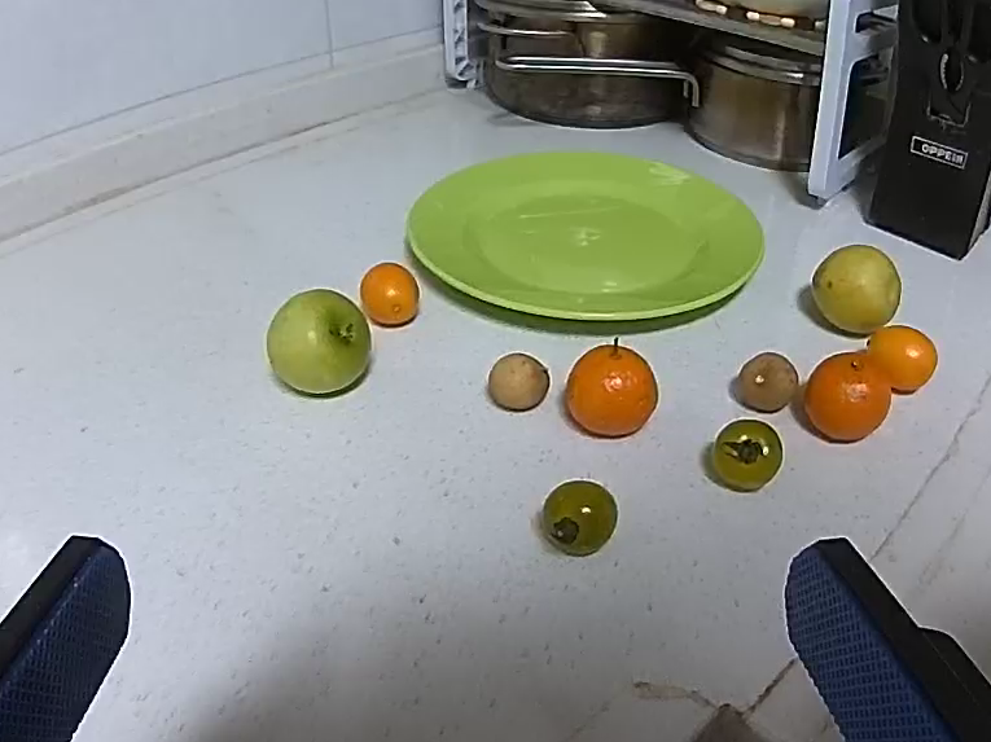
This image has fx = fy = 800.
Is the green apple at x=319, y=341 closest to the left or right edge of the photo? Left
Suppose the green apple gets bumped leftward in the photo. Does that move it toward the centre? No
